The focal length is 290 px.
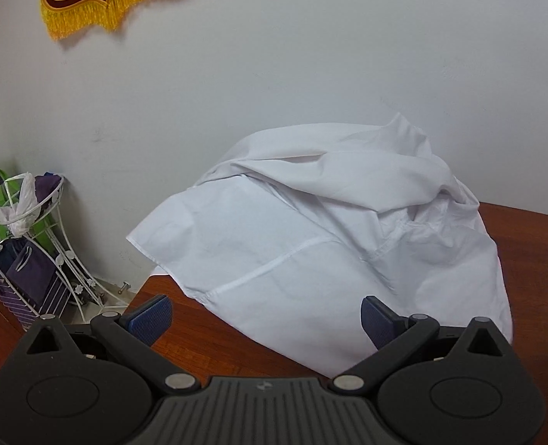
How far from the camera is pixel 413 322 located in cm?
9.7

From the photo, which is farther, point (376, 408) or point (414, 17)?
point (414, 17)

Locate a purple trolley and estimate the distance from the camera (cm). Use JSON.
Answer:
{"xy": [29, 262], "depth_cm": 101.1}

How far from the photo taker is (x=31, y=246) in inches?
40.05

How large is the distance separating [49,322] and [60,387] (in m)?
0.040

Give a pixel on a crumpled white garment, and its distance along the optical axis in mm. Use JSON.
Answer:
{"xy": [323, 235], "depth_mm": 360}

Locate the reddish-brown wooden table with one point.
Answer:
(544, 271)

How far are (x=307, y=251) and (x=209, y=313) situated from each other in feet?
0.630

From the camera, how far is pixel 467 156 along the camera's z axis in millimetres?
508

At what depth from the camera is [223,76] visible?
0.571m

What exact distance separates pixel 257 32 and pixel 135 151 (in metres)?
0.512

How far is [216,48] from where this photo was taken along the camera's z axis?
20.96 inches

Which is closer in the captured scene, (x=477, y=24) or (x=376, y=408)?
(x=376, y=408)

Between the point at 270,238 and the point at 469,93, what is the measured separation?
472mm

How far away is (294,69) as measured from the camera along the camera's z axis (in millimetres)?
519

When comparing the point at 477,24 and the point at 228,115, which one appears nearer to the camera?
the point at 477,24

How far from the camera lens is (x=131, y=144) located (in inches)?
30.43

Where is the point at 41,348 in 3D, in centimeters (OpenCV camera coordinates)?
(-7.9, 4.3, 6.7)

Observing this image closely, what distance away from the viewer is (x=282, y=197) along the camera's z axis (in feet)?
1.255

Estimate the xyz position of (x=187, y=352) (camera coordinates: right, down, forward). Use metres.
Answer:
(-0.121, 0.185, 0.369)
